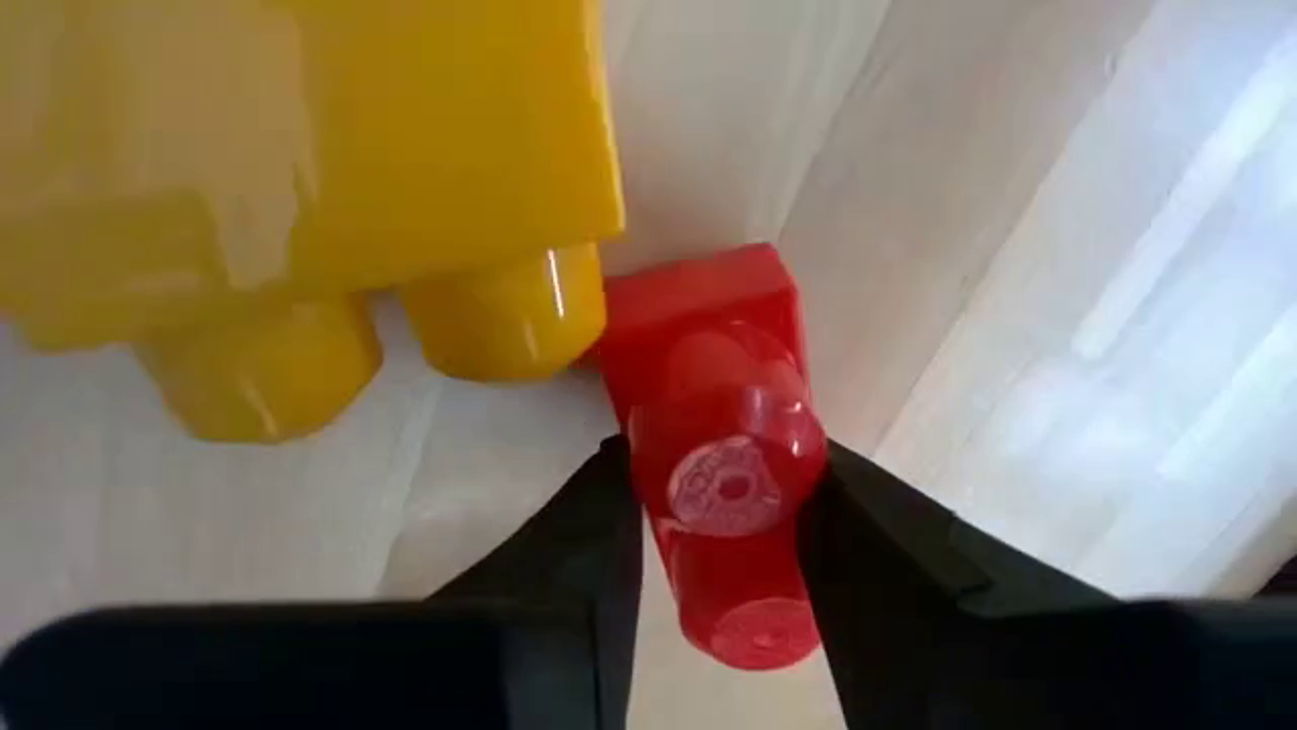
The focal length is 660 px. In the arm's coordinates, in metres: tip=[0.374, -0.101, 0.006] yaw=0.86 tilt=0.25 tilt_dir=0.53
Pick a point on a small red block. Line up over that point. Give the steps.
Small red block: at (720, 477)
Where the gripper would land: (709, 477)
Error right in the picture ≈ -0.007 m
Error up in the picture ≈ 0.015 m
Picture right, in the arm's axes = (cos(yaw), sin(yaw)) = (cos(0.86), sin(0.86)) = (0.652, 0.758)
Picture up, in the arm's axes = (-sin(yaw), cos(yaw)) = (-0.758, 0.652)
Move = error right × picture right + error up × picture up = -0.007 × (0.652, 0.758) + 0.015 × (-0.758, 0.652) = (-0.016, 0.004) m
Target = tip + move = (0.374, -0.101) + (-0.016, 0.004) = (0.358, -0.097) m
Distance to move = √((-0.016)² + 0.004²) = 0.016 m
Lined up already (within 0.02 m)? 0.016 < 0.02, so yes
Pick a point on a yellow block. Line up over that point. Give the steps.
Yellow block: at (307, 163)
Where the gripper would land: (709, 477)
Error right in the picture ≈ -0.046 m
Error up in the picture ≈ 0.055 m
Picture right, in the arm's axes = (cos(yaw), sin(yaw)) = (cos(0.86), sin(0.86)) = (0.652, 0.758)
Picture up, in the arm's axes = (-sin(yaw), cos(yaw)) = (-0.758, 0.652)
Move = error right × picture right + error up × picture up = -0.046 × (0.652, 0.758) + 0.055 × (-0.758, 0.652) = (-0.072, 0.001) m
Target = tip + move = (0.374, -0.101) + (-0.072, 0.001) = (0.302, -0.100) m
Distance to move = √((-0.072)² + 0.001²) = 0.072 m
Lined up already (within 0.02 m)? 0.072 ≥ 0.02, so no
